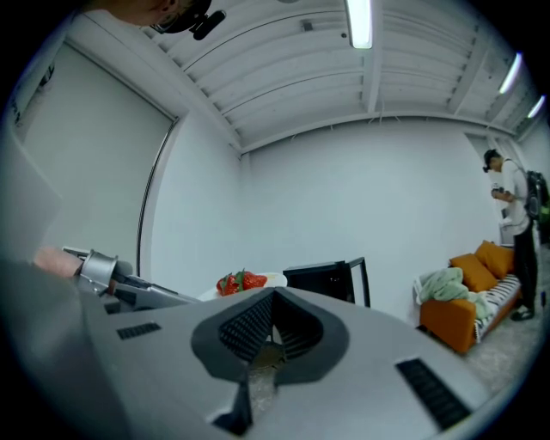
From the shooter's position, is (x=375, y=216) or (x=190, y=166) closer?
(x=190, y=166)

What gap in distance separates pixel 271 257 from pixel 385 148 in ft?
6.518

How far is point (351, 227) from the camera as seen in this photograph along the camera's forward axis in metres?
1.219

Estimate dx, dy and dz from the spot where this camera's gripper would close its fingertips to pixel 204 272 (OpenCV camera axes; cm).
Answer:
(-56.3, 35.1, 79.1)

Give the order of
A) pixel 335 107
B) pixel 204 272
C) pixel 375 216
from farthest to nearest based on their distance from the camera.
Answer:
1. pixel 335 107
2. pixel 375 216
3. pixel 204 272

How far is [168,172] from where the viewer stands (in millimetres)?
745

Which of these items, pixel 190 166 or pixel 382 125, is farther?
pixel 382 125

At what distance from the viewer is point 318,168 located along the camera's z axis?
1.474 m

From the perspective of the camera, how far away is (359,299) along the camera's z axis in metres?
0.683

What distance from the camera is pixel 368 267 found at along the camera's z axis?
1.077 m

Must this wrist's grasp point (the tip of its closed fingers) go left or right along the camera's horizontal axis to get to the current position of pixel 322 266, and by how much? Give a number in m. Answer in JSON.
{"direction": "right", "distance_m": 0.282}

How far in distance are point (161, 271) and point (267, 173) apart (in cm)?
154.5

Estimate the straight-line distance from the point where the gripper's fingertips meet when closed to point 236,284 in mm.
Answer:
103

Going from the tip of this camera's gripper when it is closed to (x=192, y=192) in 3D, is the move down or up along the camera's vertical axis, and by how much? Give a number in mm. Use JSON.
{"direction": "up", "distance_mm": 293}

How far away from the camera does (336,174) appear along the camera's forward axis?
1388 millimetres

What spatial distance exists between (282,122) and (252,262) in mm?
1921

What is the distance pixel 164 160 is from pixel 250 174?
43.48 inches

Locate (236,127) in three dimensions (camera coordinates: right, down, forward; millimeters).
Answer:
(-573, -1335, 1569)

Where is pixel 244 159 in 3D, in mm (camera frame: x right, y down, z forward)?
(-491, -934, 1818)

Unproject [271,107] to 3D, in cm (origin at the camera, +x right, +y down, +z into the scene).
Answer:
(-6.5, -146.6, 136.0)

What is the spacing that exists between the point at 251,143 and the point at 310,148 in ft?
2.755

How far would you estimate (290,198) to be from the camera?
58.91 inches

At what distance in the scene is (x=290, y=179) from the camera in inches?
61.07

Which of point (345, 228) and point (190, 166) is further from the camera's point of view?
point (345, 228)

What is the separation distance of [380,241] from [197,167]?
189.9 cm

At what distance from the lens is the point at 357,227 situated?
3.936 ft

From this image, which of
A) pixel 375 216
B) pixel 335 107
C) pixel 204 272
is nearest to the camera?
pixel 204 272
